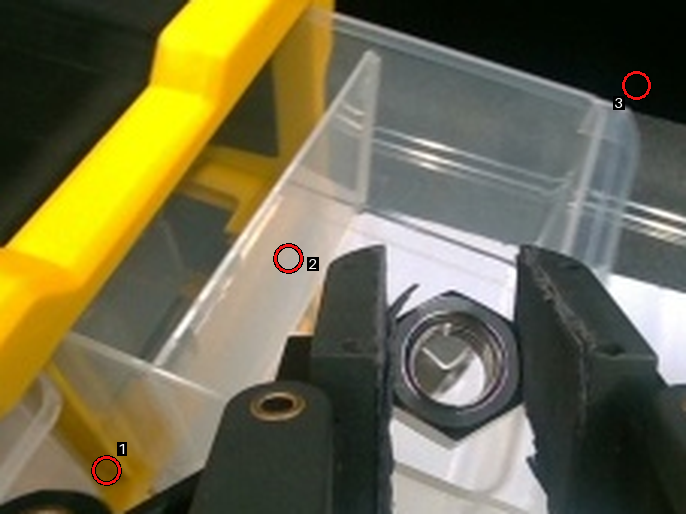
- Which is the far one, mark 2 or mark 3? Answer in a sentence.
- As for mark 2 and mark 3, the farther away is mark 3.
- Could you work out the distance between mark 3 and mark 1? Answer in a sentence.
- The actual distance between mark 3 and mark 1 is close to 1.45 metres.
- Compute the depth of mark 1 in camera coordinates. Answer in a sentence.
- In this image, the depth of mark 1 is roughly 0.18 metres.
